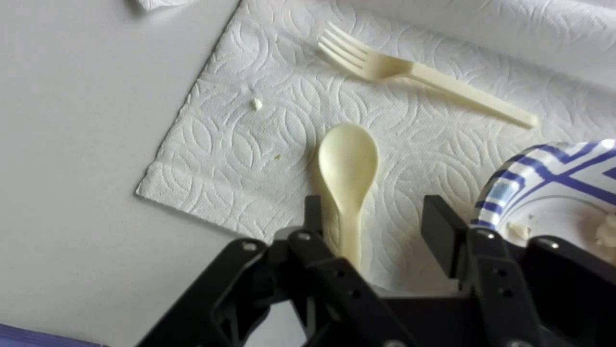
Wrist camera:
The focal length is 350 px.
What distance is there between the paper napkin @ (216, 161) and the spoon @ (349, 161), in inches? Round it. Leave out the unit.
3
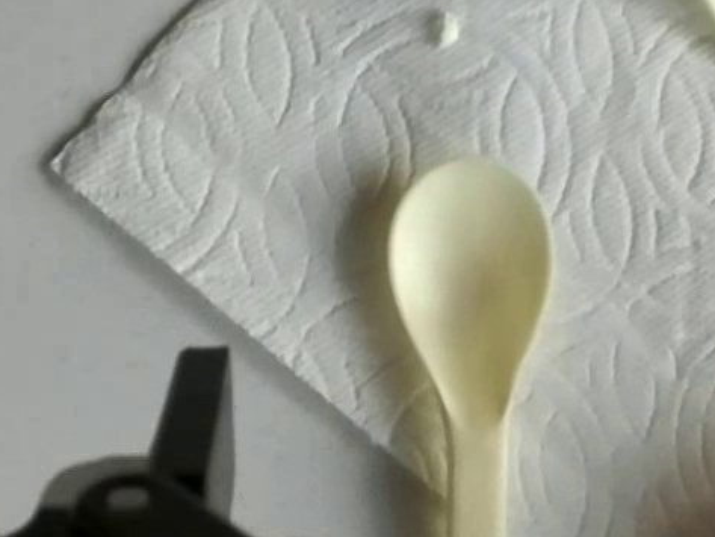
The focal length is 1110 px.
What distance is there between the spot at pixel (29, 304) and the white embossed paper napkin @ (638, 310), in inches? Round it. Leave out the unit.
5
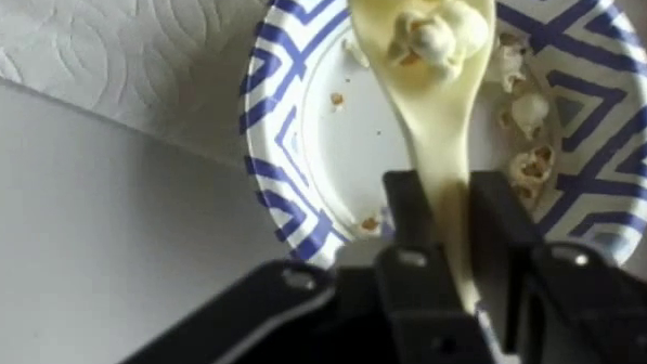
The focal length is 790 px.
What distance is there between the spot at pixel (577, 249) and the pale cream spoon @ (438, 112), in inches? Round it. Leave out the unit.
2
